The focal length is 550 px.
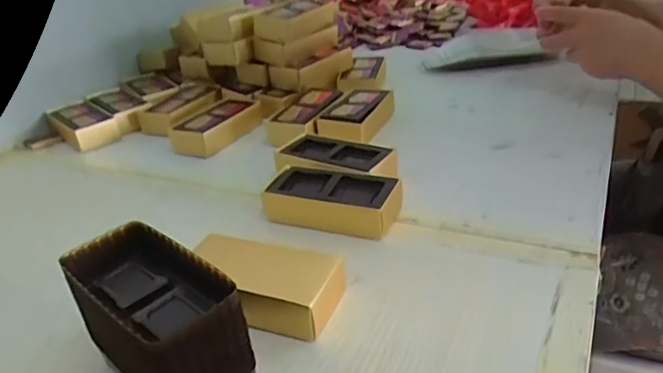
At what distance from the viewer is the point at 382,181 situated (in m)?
0.485

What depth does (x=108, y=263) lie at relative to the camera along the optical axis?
0.339 m

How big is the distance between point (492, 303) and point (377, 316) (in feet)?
0.264

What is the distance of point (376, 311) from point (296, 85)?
1.372ft

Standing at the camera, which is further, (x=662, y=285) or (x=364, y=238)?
(x=662, y=285)

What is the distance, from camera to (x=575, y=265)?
1.331 ft

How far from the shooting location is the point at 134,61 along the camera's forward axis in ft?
2.917

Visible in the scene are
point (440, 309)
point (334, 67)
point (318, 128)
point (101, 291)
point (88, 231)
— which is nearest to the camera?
point (101, 291)

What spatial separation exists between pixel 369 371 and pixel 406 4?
1.036 metres

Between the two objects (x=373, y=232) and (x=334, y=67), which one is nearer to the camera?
(x=373, y=232)

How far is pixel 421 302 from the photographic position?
1.246 ft

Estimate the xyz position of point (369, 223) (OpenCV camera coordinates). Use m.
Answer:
(0.032, 0.030, 0.450)

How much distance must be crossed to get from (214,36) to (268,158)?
230 millimetres

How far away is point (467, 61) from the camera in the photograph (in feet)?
2.670

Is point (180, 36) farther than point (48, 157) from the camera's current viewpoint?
Yes

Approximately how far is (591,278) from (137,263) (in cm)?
31.5

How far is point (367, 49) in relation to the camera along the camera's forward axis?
1008 millimetres

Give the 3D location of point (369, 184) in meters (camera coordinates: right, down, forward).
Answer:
(0.035, -0.002, 0.492)

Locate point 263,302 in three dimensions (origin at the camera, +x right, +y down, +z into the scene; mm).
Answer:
(-46, 78, 368)

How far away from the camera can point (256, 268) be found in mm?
409

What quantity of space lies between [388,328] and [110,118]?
51.0 cm

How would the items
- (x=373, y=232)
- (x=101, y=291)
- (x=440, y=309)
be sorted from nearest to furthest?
(x=101, y=291)
(x=440, y=309)
(x=373, y=232)

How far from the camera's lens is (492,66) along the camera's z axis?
82.2 cm
